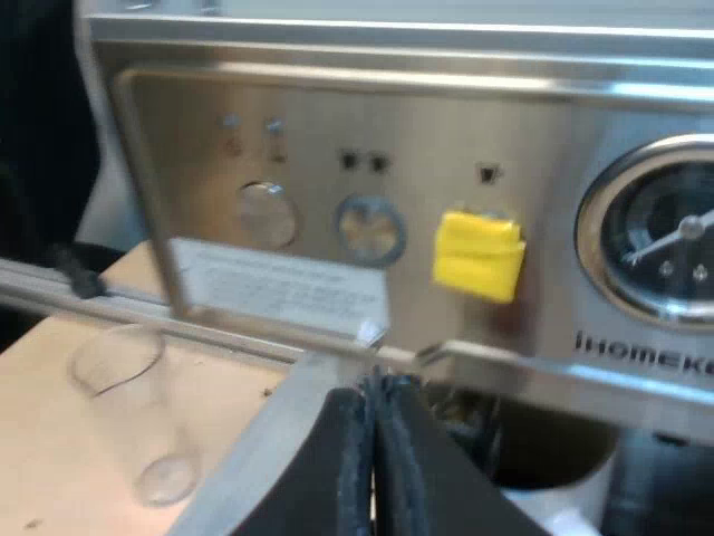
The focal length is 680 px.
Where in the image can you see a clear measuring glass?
(123, 396)

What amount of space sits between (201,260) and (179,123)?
45mm

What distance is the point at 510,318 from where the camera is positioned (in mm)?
178

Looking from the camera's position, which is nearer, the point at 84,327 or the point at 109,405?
the point at 109,405

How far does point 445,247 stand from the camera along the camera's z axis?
0.553 ft

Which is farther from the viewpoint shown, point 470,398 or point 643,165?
point 470,398

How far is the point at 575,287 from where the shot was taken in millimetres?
166

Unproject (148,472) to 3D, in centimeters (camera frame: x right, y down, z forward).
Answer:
(-13.3, 11.8, 41.9)

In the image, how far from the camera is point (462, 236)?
165 mm

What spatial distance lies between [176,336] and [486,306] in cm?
43.7

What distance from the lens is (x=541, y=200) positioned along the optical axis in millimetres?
157

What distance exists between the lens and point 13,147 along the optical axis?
0.81 metres

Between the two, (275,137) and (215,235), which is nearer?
(275,137)

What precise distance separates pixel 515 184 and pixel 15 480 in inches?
17.47

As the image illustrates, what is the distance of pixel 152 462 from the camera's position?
0.41 meters

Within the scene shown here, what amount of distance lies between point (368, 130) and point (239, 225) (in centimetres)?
5.4

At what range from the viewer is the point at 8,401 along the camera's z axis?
0.53 metres

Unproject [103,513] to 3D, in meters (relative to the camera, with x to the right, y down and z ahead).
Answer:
(-0.168, 0.149, 0.440)
